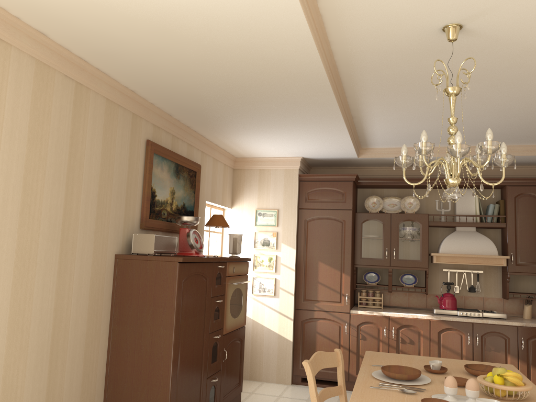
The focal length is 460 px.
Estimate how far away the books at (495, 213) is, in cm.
514.2
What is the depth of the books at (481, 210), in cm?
519.7
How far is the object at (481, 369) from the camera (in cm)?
257.4
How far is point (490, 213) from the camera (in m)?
5.121
